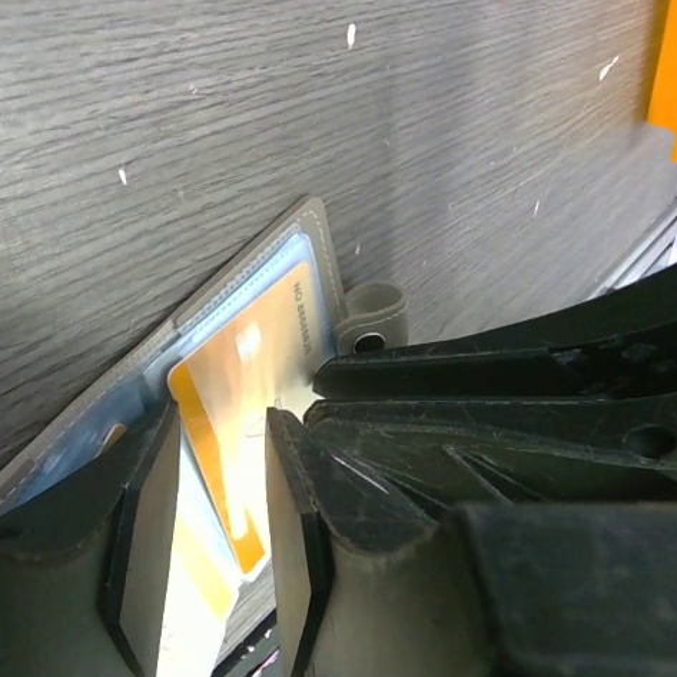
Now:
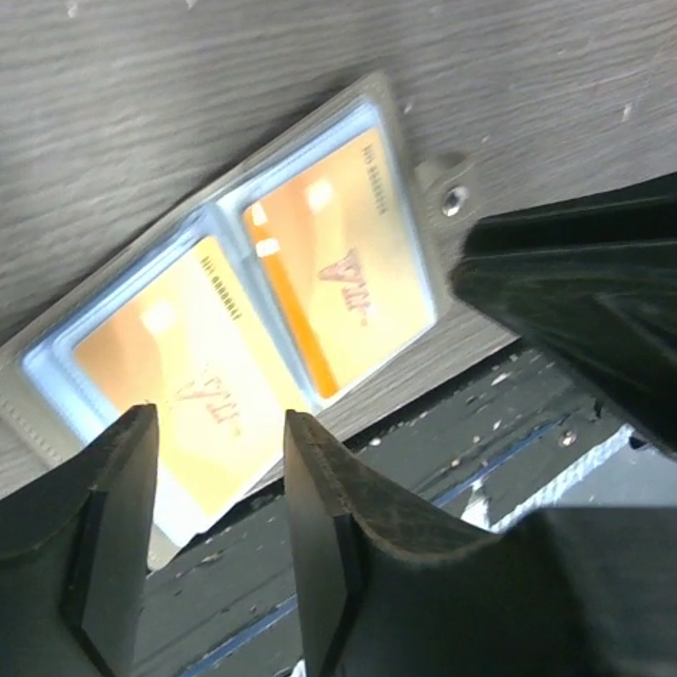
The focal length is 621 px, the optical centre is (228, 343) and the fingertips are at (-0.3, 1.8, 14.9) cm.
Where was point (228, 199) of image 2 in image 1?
[154, 365]
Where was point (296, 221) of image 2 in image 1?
[226, 373]
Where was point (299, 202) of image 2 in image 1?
[229, 352]
